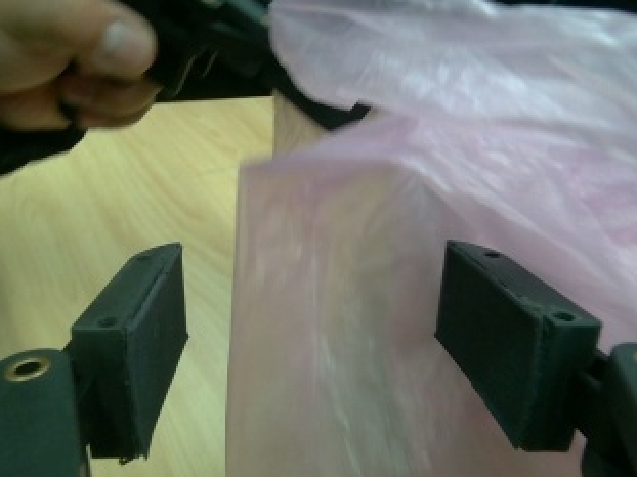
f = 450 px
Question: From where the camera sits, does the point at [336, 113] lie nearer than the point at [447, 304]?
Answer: no

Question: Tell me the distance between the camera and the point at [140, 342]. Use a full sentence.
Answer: The depth of the point at [140, 342] is 6.9 cm.

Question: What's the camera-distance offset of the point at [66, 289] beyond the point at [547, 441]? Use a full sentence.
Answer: The extra depth of the point at [66, 289] over the point at [547, 441] is 22.4 cm.

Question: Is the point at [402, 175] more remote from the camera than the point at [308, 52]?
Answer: no

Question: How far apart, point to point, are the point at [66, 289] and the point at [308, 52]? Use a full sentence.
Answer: Measured in 3D, the distance from the point at [66, 289] to the point at [308, 52] is 24.8 cm.

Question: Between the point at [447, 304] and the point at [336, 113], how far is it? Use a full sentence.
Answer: The segment joining the point at [336, 113] and the point at [447, 304] has a length of 9.3 cm.

